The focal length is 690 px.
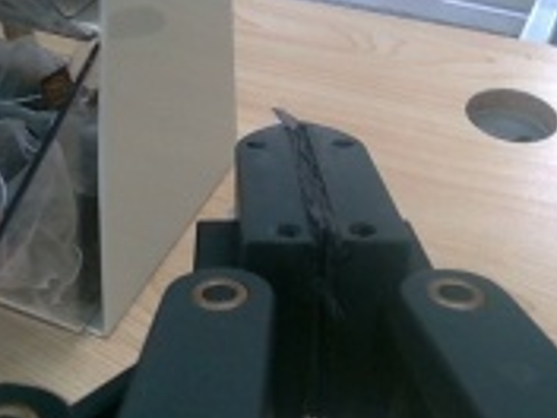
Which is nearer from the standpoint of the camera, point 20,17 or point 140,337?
point 20,17

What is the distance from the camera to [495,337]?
0.067m

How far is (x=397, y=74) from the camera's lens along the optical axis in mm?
423

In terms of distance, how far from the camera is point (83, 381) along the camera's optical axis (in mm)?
271

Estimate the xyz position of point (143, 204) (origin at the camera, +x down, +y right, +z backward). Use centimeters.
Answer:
(-0.2, -5.5, -27.9)

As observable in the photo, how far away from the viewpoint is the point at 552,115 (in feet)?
1.288

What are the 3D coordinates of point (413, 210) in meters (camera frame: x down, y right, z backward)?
(0.000, 0.064, -0.340)

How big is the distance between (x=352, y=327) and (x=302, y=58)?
0.370 metres

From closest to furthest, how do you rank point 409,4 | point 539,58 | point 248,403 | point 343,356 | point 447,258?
point 248,403 < point 343,356 < point 447,258 < point 539,58 < point 409,4

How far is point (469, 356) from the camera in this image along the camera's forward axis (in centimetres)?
6.5

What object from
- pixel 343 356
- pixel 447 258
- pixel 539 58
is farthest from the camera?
pixel 539 58

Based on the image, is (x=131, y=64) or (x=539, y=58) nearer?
(x=131, y=64)

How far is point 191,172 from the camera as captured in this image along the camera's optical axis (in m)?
0.314

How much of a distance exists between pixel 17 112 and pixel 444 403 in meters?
0.242

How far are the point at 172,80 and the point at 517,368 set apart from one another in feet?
0.742

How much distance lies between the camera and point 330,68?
1.407 ft

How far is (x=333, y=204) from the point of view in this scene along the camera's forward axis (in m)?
0.090

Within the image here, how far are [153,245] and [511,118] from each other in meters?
0.217

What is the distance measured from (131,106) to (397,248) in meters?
0.182

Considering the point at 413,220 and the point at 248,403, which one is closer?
the point at 248,403

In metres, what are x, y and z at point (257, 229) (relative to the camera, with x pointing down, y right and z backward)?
(0.002, -0.003, -0.085)

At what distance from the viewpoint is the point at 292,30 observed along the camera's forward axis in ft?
1.519
